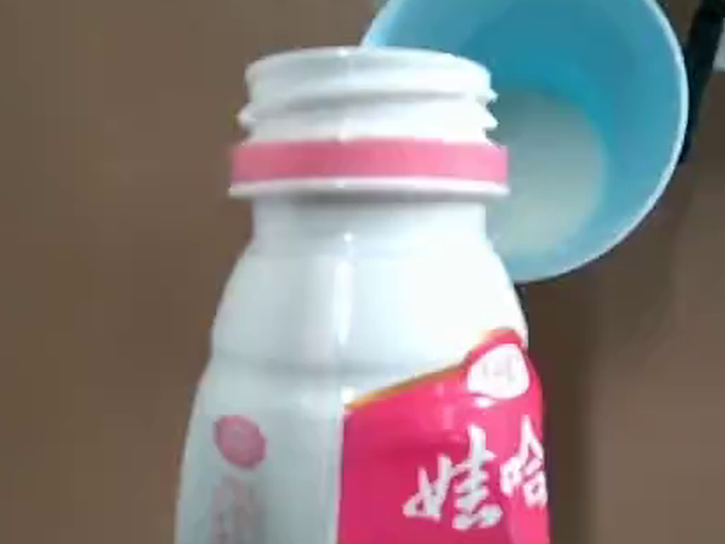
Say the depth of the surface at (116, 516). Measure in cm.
26.1 centimetres
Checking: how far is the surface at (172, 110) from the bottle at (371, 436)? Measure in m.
0.209 metres
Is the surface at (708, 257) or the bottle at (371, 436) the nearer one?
the bottle at (371, 436)
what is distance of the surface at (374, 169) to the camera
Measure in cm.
8.8 centimetres
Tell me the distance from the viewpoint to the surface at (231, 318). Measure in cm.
9.6 centimetres
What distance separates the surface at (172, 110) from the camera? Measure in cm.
26.2 centimetres
